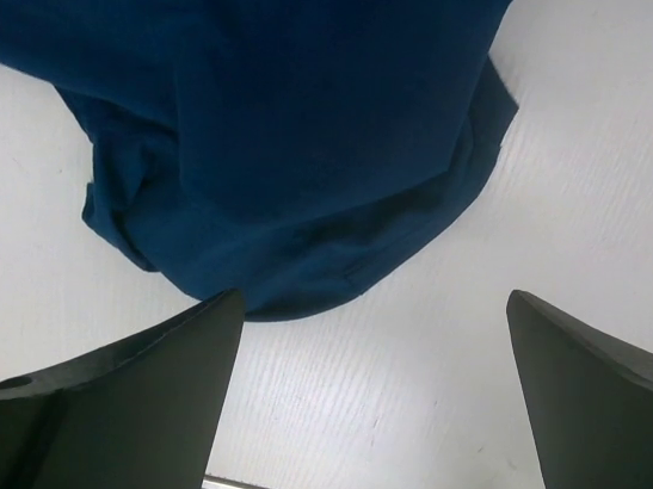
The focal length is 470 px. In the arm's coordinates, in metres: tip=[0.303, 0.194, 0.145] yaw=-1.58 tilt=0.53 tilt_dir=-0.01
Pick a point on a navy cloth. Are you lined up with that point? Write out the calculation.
Navy cloth: pixel (279, 112)
Going straight down, the gripper lands at: (373, 207)
Error right in the picture ≈ -0.048 m
Error up in the picture ≈ 0.052 m
Picture right, in the arm's axes = (cos(yaw), sin(yaw)) = (cos(-1.58), sin(-1.58)) = (-0.009, -1.000)
Picture up, in the arm's axes = (-sin(yaw), cos(yaw)) = (1.000, -0.009)
Move = error right × picture right + error up × picture up = -0.048 × (-0.009, -1.000) + 0.052 × (1.000, -0.009) = (0.052, 0.048) m
Target = tip + move = (0.303, 0.194) + (0.052, 0.048) = (0.355, 0.242) m
Length of the move = √(0.052² + 0.048²) = 0.071 m
Lined up (within 0.02 m)? 0.071 ≥ 0.02, so no
